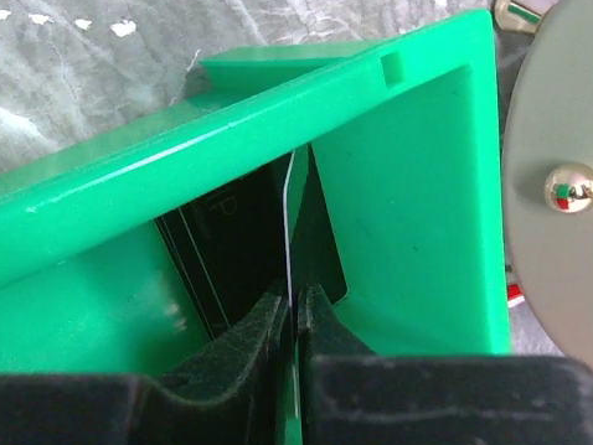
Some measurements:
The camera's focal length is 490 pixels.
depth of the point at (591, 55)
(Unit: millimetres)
193 mm.

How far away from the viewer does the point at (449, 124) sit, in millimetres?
126 mm.

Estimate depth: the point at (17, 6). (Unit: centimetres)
12.5 cm.

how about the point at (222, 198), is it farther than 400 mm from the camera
No.

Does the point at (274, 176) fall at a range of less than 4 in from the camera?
No.

